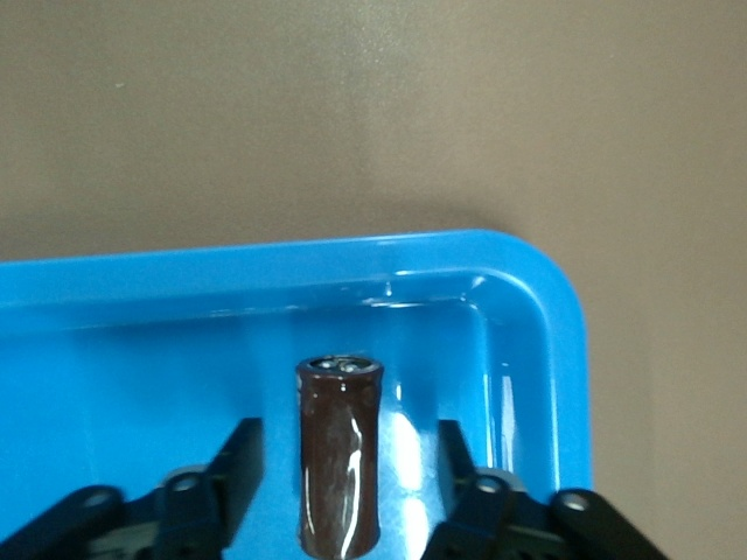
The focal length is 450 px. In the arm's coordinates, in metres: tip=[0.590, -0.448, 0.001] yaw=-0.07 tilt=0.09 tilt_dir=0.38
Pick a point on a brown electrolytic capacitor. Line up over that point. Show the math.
Brown electrolytic capacitor: at (339, 385)
Where the gripper would land: (348, 455)
Offset right in the image ≈ -0.002 m
Offset up in the image ≈ 0.032 m
Image right, in the arm's axes = (cos(yaw), sin(yaw)) = (cos(-0.07), sin(-0.07)) = (0.998, -0.070)
Image up, in the arm's axes = (-sin(yaw), cos(yaw)) = (0.070, 0.998)
Move = offset right × image right + offset up × image up = -0.002 × (0.998, -0.070) + 0.032 × (0.070, 0.998) = (0.000, 0.032) m
Goal = tip + move = (0.590, -0.448) + (0.000, 0.032) = (0.590, -0.416) m
Length of the move = √(0.000² + 0.032²) = 0.032 m
Lined up before moving (within 0.02 m)? 0.032 ≥ 0.02, so no
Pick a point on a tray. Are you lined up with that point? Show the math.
Tray: at (135, 356)
Where the gripper would land: (348, 455)
Offset right in the image ≈ -0.075 m
Offset up in the image ≈ 0.038 m
Image right, in the arm's axes = (cos(yaw), sin(yaw)) = (cos(-0.07), sin(-0.07)) = (0.998, -0.070)
Image up, in the arm's axes = (-sin(yaw), cos(yaw)) = (0.070, 0.998)
Move = offset right × image right + offset up × image up = -0.075 × (0.998, -0.070) + 0.038 × (0.070, 0.998) = (-0.072, 0.043) m
Goal = tip + move = (0.590, -0.448) + (-0.072, 0.043) = (0.518, -0.405) m
Length of the move = √((-0.072)² + 0.043²) = 0.084 m
Lined up (within 0.02 m)? 0.084 ≥ 0.02, so no
